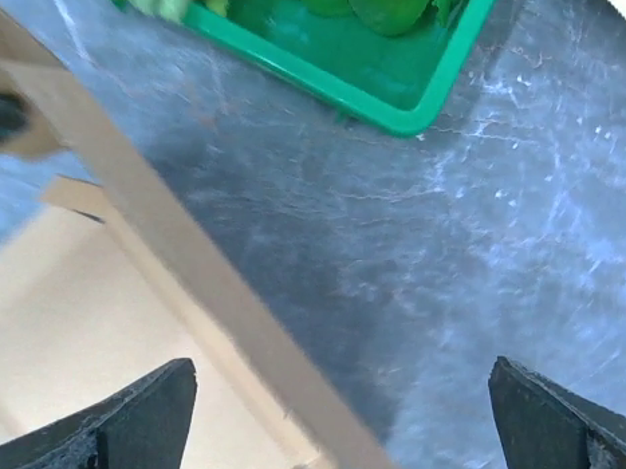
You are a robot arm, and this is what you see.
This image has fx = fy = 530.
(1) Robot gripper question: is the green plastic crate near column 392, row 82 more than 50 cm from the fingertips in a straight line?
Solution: No
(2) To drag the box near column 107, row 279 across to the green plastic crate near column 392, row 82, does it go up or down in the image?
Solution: Up
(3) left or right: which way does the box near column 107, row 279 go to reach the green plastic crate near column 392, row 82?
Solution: Right
